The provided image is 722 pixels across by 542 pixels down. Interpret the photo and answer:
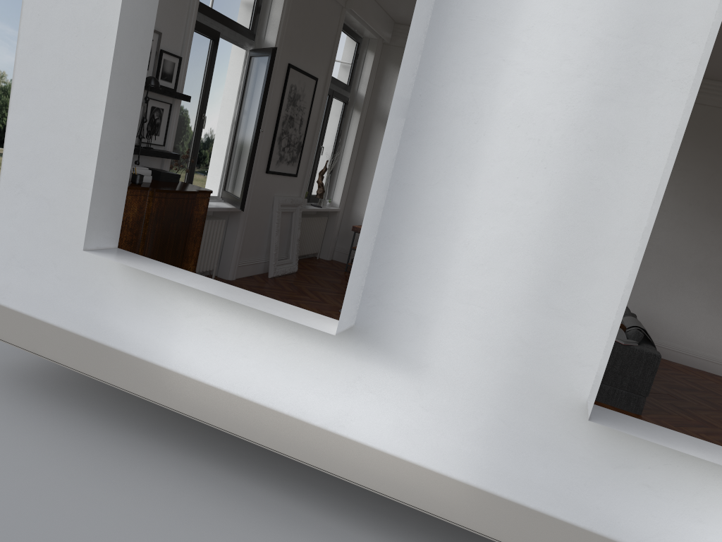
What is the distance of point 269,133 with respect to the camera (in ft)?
24.6

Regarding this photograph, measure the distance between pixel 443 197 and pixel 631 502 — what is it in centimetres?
180

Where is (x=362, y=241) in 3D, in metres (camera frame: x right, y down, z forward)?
(0.01, -0.22, 3.19)

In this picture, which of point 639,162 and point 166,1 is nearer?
point 639,162

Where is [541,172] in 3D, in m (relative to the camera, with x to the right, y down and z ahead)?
(0.90, -0.55, 3.10)

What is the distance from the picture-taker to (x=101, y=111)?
388 centimetres

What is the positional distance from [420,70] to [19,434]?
3.30 metres

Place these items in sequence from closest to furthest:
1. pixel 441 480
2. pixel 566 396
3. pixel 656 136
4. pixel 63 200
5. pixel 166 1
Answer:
pixel 656 136, pixel 566 396, pixel 441 480, pixel 63 200, pixel 166 1

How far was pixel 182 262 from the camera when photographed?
17.4 feet

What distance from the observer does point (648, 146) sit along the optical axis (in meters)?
2.93

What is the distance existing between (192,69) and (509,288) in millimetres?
4446

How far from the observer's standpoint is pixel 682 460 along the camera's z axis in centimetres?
304

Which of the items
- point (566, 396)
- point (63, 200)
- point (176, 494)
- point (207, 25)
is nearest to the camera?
point (566, 396)

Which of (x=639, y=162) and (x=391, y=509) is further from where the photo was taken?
(x=391, y=509)

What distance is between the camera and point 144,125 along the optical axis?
534 centimetres

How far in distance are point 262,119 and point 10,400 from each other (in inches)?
145

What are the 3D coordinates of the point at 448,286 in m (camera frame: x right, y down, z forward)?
(0.46, 0.01, 3.31)

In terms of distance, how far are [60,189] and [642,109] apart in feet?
11.3

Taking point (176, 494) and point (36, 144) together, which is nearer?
point (176, 494)

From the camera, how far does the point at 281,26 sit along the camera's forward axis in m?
7.02

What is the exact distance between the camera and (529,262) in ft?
10.4

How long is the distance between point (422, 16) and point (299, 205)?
5.82m

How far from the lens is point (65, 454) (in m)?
3.87
